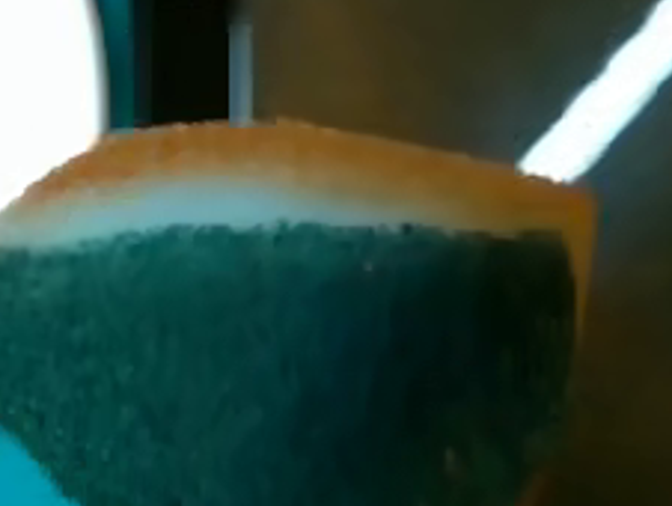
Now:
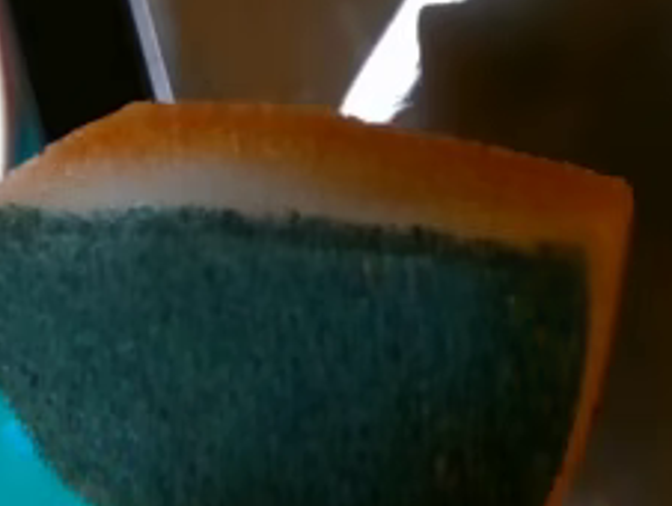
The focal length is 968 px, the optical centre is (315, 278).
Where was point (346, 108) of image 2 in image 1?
hidden
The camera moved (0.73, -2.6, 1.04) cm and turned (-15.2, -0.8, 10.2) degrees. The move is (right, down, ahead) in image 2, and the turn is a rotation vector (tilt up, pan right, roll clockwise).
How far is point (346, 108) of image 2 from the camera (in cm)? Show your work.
In image 1: hidden, so can't triangulate
Depth ≈ 20.7 cm
